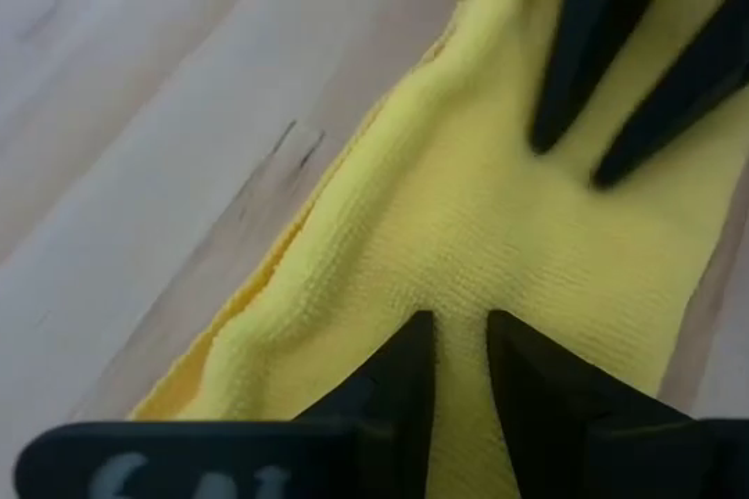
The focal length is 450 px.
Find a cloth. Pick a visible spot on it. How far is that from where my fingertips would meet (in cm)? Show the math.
Where the fingertips would meet: pixel (457, 332), depth: about 11.0 cm
Cloth: pixel (459, 228), depth: about 11.3 cm
Ahead = object depth - fingertip depth = 11.3 - 11.0 = 0.3 cm
Right of the fingertips: about 0.1 cm
Down from the fingertips: about -2.6 cm
Total distance = sqrt(ahead^2 + right^2 + down^2) = sqrt(0.3^2 + 0.1^2 + (-2.6)^2) = 2.6 cm
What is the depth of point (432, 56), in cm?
13.4
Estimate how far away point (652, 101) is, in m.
0.101
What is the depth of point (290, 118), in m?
0.129
